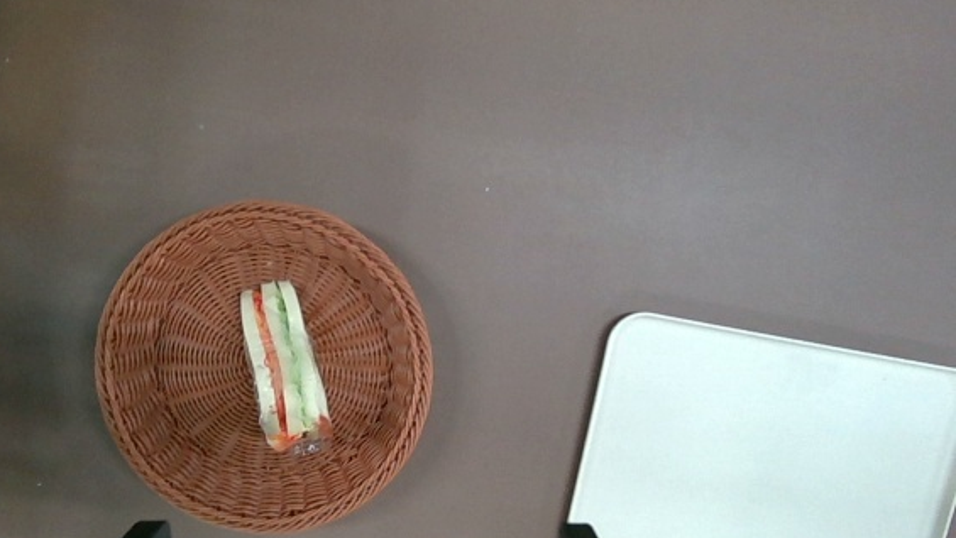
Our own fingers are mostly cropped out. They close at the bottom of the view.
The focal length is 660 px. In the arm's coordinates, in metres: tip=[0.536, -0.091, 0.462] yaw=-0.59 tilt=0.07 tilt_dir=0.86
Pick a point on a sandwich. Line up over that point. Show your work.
Sandwich: pixel (291, 401)
Where the gripper would land: (398, 335)
Gap right in the image ≈ -0.083 m
Gap up in the image ≈ -0.043 m
Image right, in the arm's axes = (cos(yaw), sin(yaw)) = (cos(-0.59), sin(-0.59)) = (0.831, -0.556)
Image up, in the arm's axes = (-sin(yaw), cos(yaw)) = (0.556, 0.831)
Move = gap right × image right + gap up × image up = -0.083 × (0.831, -0.556) + (-0.043) × (0.556, 0.831) = (-0.093, 0.010) m
Goal = tip + move = (0.536, -0.091) + (-0.093, 0.010) = (0.443, -0.081) m
Distance to move = √((-0.093)² + 0.010²) = 0.094 m
Lined up to begin with (within 0.02 m)? 0.094 ≥ 0.02, so no
